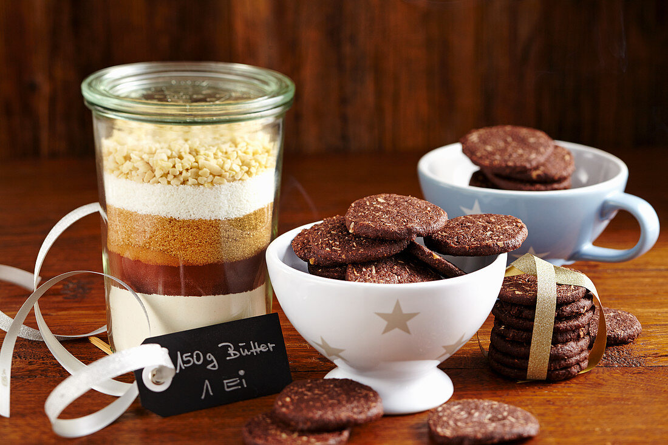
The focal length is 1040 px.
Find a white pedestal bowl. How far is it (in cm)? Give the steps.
Position in the image: (387, 323)
Opposite edges: (280, 305), (473, 334)
Apparent size = √((473 - 280)² + (334 - 305)²) = 195 px
Actual size ≈ 9.2 cm
Depth = focal length × actual size / apparent size = 1040 × 9.2 / 195 = 49.1 cm
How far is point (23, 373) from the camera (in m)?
0.55
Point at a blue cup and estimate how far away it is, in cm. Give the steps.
Position in the image: (548, 209)
Opposite edges: (419, 179), (658, 227)
Apparent size = √((658 - 419)² + (227 - 179)²) = 244 px
Actual size ≈ 14.7 cm
Depth = focal length × actual size / apparent size = 1040 × 14.7 / 244 = 62.7 cm
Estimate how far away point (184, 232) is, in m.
0.52
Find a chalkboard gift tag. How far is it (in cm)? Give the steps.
Position in the image: (219, 365)
Opposite edges: (139, 393), (285, 343)
Apparent size = √((285 - 139)² + (393 - 343)²) = 154 px
Actual size ≈ 7.7 cm
Depth = focal length × actual size / apparent size = 1040 × 7.7 / 154 = 52.0 cm
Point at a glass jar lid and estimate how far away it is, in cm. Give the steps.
Position in the image: (187, 91)
Opposite edges: (81, 91), (294, 93)
Apparent size = √((294 - 81)² + (93 - 91)²) = 213 px
Actual size ≈ 11.5 cm
Depth = focal length × actual size / apparent size = 1040 × 11.5 / 213 = 56.2 cm
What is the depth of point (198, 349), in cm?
52.2
